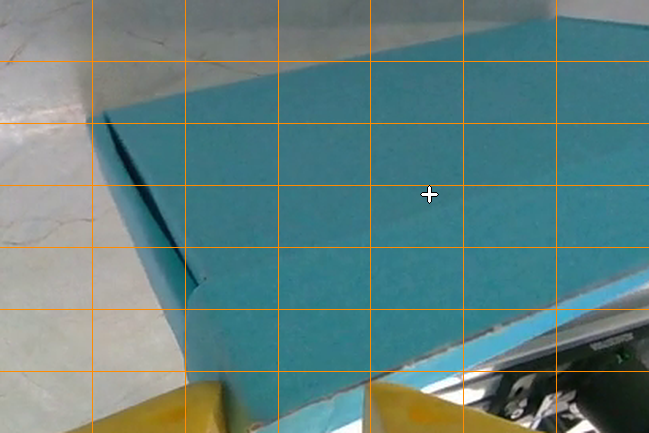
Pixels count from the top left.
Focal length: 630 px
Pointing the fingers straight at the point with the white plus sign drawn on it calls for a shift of 2.8 cm right and 1.2 cm up.
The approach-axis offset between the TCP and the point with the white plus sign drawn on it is 4.8 cm.
